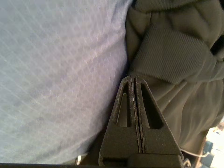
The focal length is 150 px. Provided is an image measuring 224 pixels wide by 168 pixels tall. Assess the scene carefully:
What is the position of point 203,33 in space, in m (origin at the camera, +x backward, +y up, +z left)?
(-0.184, 0.063, -0.115)

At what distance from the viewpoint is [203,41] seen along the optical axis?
0.18 meters

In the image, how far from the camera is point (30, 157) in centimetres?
18.6

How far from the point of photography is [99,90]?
0.20 metres

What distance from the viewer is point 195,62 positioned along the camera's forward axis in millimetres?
188

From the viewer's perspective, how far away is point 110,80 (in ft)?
0.69

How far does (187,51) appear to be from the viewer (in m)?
0.18

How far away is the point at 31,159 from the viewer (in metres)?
0.19

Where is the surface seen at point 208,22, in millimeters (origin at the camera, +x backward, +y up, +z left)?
(-182, 76, -119)

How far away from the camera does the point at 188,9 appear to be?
0.581 feet

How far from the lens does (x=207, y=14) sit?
0.18 metres
